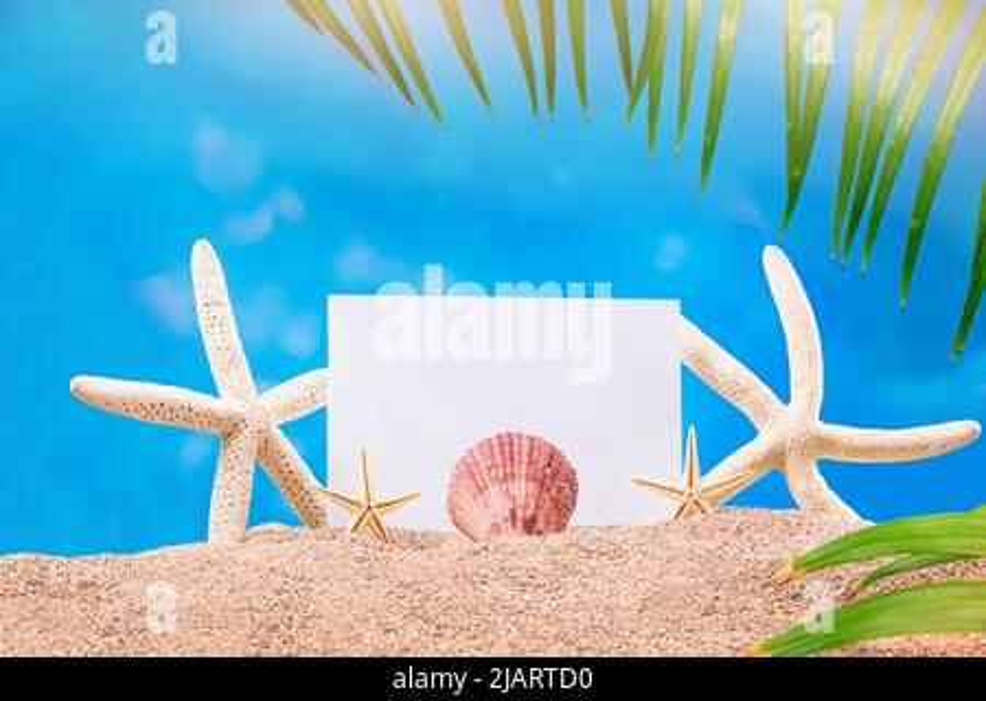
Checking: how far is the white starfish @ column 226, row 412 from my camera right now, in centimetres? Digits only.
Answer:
65.5
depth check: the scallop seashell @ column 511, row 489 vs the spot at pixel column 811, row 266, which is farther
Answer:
scallop seashell @ column 511, row 489
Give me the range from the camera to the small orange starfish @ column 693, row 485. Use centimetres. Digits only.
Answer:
66.2
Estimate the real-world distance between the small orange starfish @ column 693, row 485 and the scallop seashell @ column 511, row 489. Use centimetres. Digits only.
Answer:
8.3
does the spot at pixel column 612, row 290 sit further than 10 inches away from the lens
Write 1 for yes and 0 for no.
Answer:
1
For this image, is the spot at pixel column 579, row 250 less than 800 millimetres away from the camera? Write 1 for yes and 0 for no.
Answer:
1
